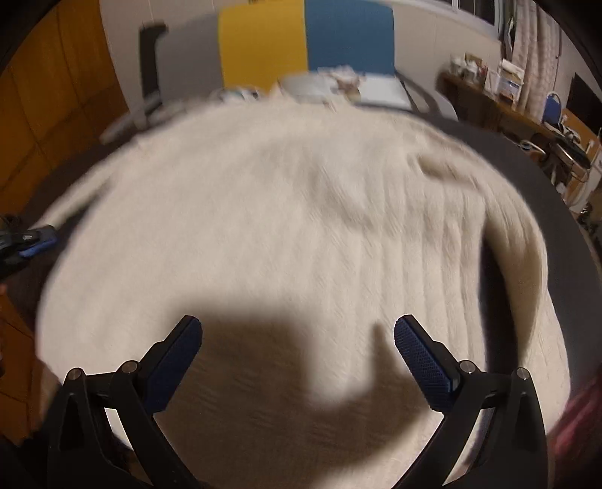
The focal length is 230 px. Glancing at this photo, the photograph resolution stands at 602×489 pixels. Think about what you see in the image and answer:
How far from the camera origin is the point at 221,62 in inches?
28.71

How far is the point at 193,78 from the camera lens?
777 millimetres

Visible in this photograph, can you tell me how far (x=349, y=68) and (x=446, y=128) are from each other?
2.121ft

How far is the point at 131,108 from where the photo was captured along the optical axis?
1.104 meters

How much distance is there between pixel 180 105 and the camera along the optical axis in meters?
0.769

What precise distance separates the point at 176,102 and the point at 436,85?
1.416 metres

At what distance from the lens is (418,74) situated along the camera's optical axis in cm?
86.6

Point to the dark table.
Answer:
(587,263)

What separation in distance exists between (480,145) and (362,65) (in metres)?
0.700

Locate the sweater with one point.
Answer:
[294,233]

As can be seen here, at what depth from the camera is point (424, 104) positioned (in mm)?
548

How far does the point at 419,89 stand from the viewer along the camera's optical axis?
0.554 m

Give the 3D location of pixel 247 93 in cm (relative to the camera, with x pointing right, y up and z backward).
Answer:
(-20.7, 65.5, -78.0)

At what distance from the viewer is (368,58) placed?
2.223 feet

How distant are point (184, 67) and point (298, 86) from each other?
598 mm

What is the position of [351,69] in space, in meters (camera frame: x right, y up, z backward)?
(0.215, 0.723, -0.692)
